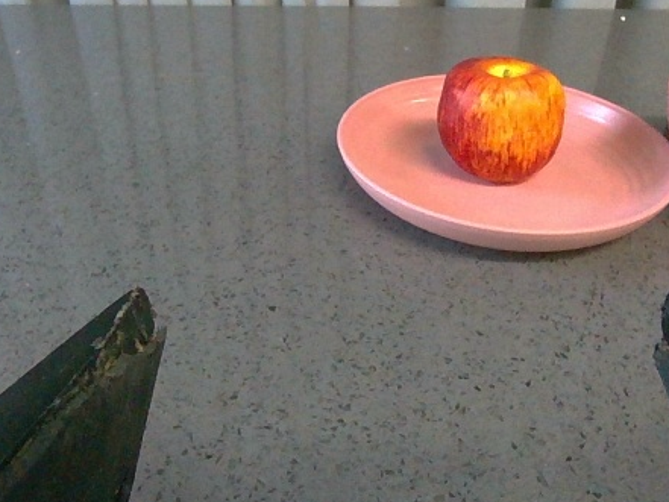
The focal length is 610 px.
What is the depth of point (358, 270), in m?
0.291
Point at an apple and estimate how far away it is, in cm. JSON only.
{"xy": [502, 103], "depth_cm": 31.8}
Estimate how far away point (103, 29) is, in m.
0.643
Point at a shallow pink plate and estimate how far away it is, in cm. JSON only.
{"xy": [613, 175], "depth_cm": 35.6}
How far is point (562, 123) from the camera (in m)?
0.338
